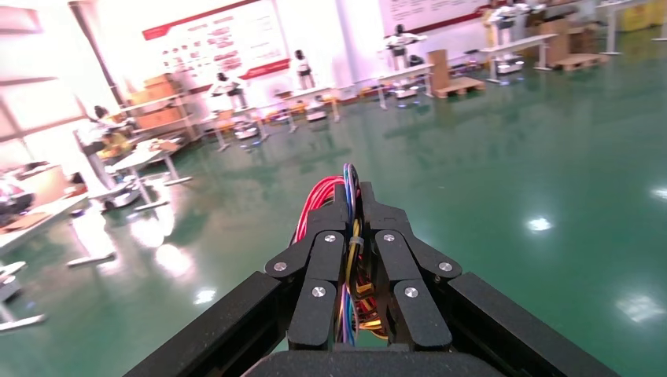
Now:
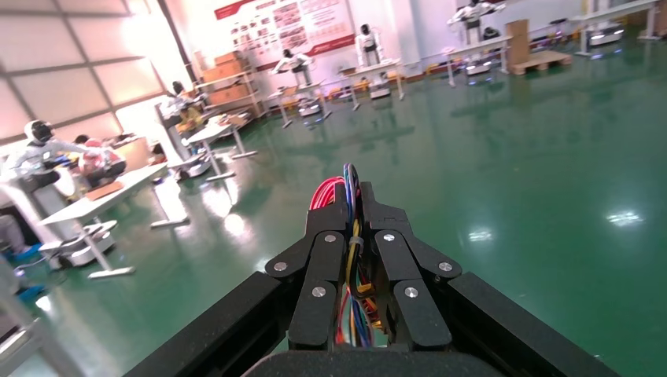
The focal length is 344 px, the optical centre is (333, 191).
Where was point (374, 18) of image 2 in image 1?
[307, 44]
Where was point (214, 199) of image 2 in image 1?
[144, 229]
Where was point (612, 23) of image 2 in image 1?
[514, 55]
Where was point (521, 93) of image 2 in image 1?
[445, 115]
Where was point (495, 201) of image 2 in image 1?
[426, 217]
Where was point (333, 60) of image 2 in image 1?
[269, 83]
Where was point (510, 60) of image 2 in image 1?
[434, 85]
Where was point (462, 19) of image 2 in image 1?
[389, 47]
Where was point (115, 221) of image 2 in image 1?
[22, 263]
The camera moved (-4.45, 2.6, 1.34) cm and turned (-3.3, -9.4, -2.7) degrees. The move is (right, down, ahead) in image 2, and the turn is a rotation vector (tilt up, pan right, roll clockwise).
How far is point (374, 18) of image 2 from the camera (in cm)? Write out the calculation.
Same point in image 1: (307, 44)
Lens distortion: small
Corrected for the turn = (307, 44) rotated by (3.3, 9.4, 2.7) degrees = (371, 20)
Disparity in x = 371 - 374 = -3 px, too small to triangulate
Depth ≈ 649.5 cm
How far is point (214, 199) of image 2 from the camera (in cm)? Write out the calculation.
Same point in image 1: (144, 229)
Lens distortion: small
Corrected for the turn = (144, 229) rotated by (3.3, 9.4, 2.7) degrees = (212, 200)
Disparity in x = 212 - 214 = -2 px, too small to triangulate
Depth ≈ 417.3 cm
